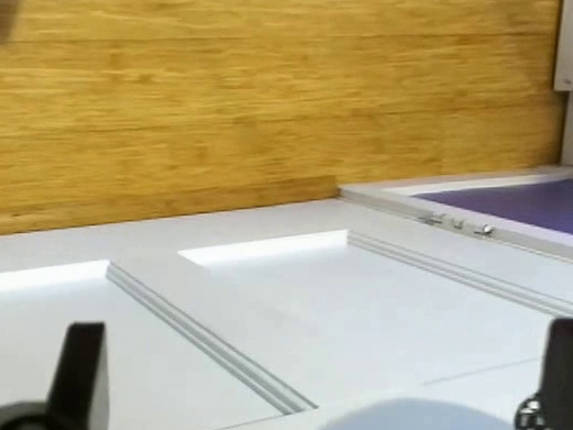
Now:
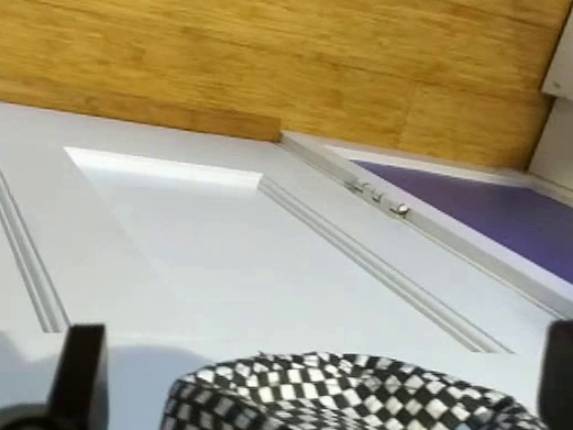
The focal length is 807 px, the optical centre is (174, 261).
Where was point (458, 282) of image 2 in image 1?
[570, 281]
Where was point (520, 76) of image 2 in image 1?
[532, 81]
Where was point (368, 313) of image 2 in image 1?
[510, 328]
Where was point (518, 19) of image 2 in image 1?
[517, 33]
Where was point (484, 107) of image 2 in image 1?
[508, 117]
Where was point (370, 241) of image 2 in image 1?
[475, 265]
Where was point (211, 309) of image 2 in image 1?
[395, 358]
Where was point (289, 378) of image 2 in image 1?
out of view
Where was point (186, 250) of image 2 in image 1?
[334, 314]
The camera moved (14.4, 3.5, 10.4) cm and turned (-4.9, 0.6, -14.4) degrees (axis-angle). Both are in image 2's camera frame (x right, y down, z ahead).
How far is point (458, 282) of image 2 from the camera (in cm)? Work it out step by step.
Match in image 1: (570, 281)
Lens distortion: small
Corrected for the turn = (570, 281) rotated by (4.9, -0.6, 14.4) degrees = (550, 309)
Disparity in x = 550 - 458 = 92 px
Pixels from centre = 550 - 174 = 376 px
Depth = (focal length * move right - pixels from centre * move ahead) / disparity = (807 * 14.4 - 376 * 10.4) / 92 = (11620.8 - 3910.4) / 92 = 7710.4 / 92 = 83.8 cm
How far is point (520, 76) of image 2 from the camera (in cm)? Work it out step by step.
Match in image 1: (532, 81)
Lens distortion: small
Corrected for the turn = (532, 81) rotated by (4.9, -0.6, 14.4) degrees = (571, 105)
Disparity in x = 571 - 520 = 51 px
Pixels from centre = 571 - 174 = 397 px
Depth = (focal length * move right - pixels from centre * move ahead) / disparity = (807 * 14.4 - 397 * 10.4) / 51 = (11620.8 - 4128.8) / 51 = 7492 / 51 = 146.9 cm
